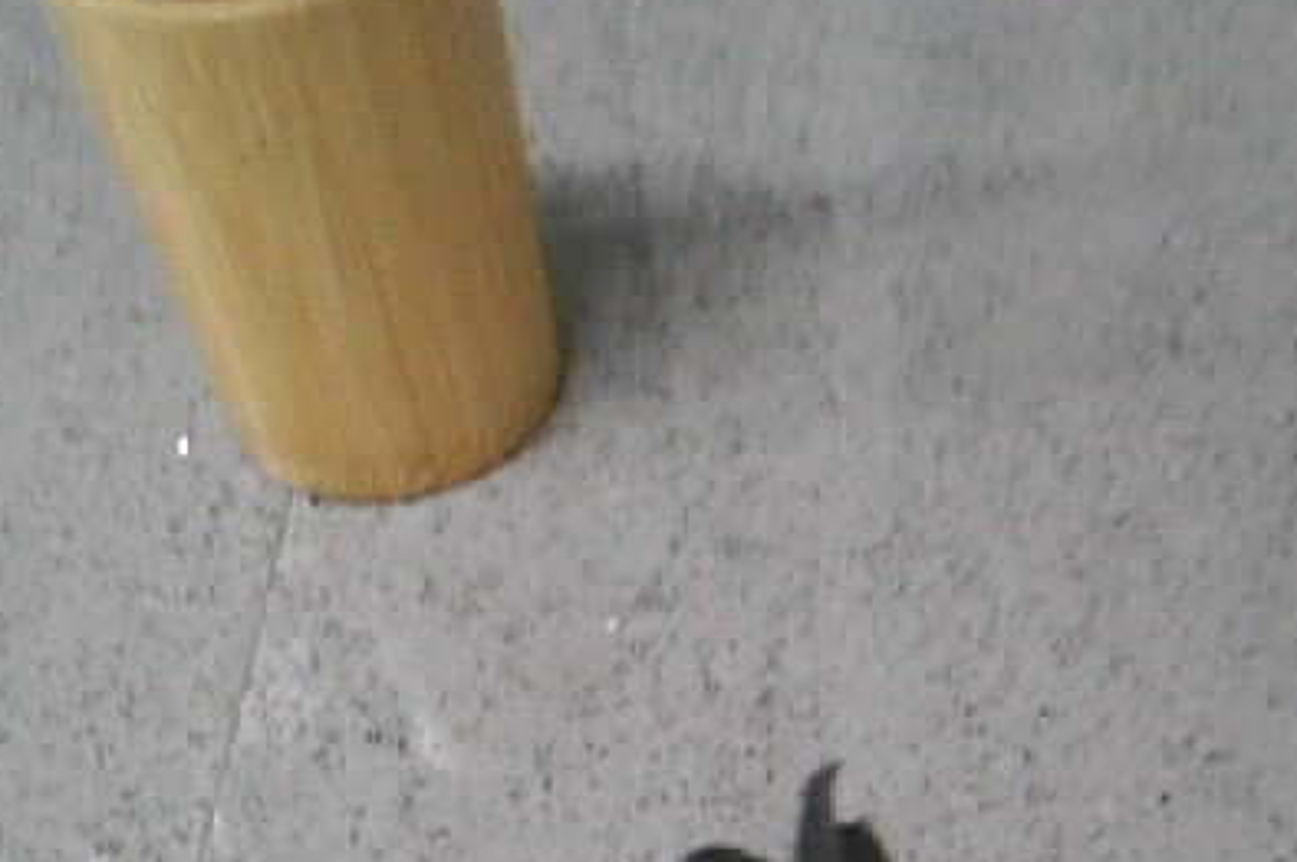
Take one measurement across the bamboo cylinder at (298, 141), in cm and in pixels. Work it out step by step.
Actual span ≈ 7.7 cm
Edges: (139, 212), (506, 50)
Span in pixels = √((506 − 139)² + (212 − 50)²) = 401 px
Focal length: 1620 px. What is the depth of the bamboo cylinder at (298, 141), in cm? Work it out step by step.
Distance = focal length × actual span / span in pixels = 1620 × 7.7 / 401 = 31.1 cm
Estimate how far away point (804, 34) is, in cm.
47.5
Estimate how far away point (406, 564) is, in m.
0.359
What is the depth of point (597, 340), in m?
0.400
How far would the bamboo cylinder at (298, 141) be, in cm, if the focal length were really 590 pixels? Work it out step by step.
Distance = focal length × actual span / span in pixels = 590 × 7.7 / 401 = 11.3 cm
